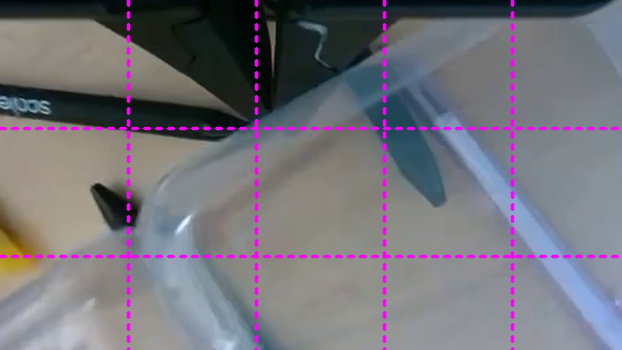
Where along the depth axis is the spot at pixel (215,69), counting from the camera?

Roughly 0.074 m

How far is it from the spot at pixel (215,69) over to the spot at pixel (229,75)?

Roughly 0.003 m

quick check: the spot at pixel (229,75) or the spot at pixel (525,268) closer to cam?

The spot at pixel (229,75)

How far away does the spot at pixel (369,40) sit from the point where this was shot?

Roughly 0.064 m

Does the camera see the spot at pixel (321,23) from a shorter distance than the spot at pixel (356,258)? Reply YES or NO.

YES

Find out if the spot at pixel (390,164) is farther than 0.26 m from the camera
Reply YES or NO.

NO

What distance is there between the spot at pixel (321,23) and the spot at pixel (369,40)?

Roughly 0.009 m

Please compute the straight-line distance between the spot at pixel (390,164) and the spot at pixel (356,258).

Roughly 0.035 m

